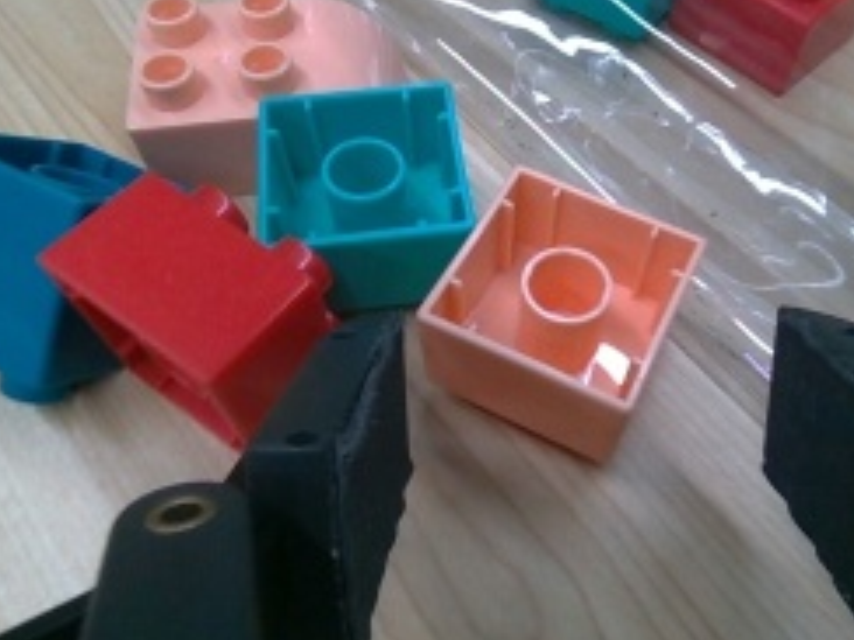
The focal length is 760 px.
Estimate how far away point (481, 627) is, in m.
0.106
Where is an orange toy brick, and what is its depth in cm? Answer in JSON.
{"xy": [229, 54], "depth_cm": 13.4}
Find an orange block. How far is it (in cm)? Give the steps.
Pixel: (537, 264)
Opposite edges: (503, 413), (594, 201)
Apparent size = sqrt((594 - 503)^2 + (413 - 201)^2) = 231 px
Real size: about 3.5 cm
Distance = focal length * real size / apparent size = 760 * 3.5 / 231 = 11.5 cm
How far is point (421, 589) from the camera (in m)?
0.108
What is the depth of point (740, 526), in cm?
11.5
